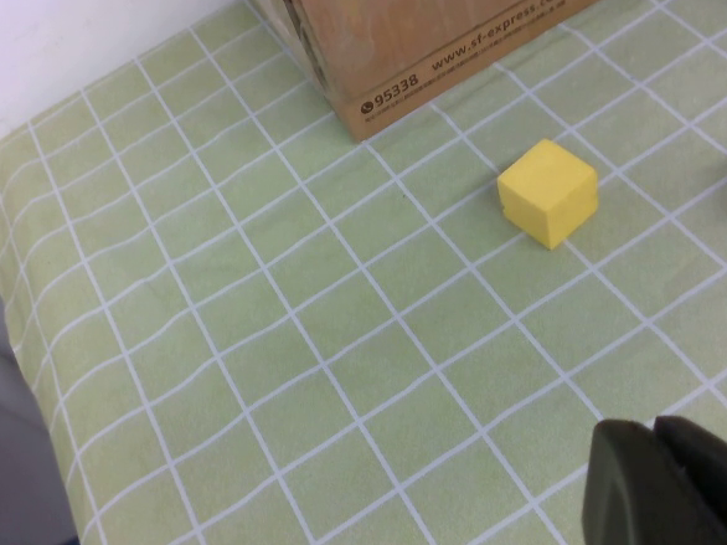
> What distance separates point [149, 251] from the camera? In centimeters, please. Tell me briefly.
48 cm or so.
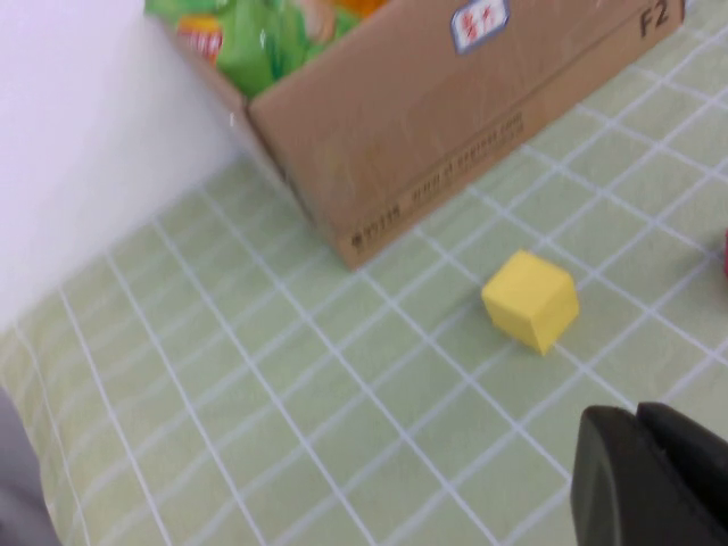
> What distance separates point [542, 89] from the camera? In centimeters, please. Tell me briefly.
47 cm or so.
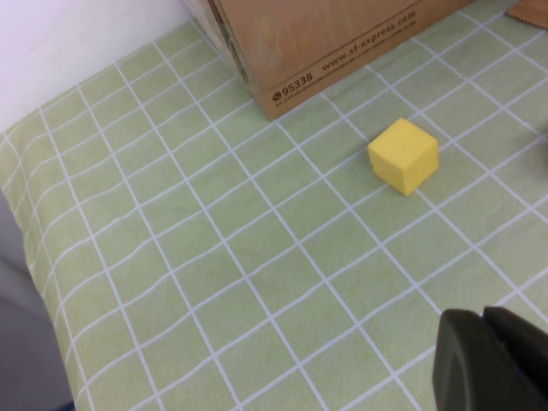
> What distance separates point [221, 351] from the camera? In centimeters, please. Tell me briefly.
38 cm or so.
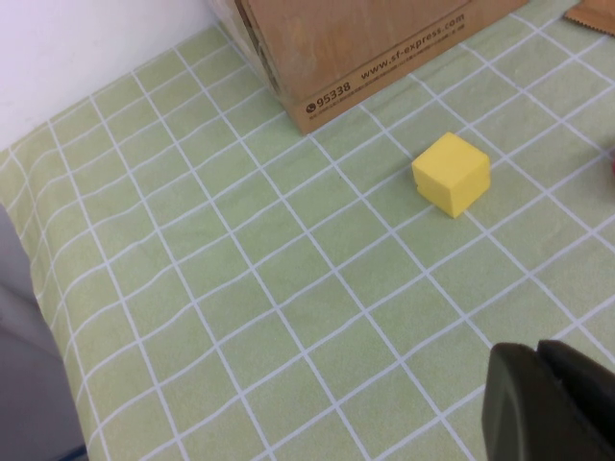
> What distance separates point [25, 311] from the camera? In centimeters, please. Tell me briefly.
72 cm or so.
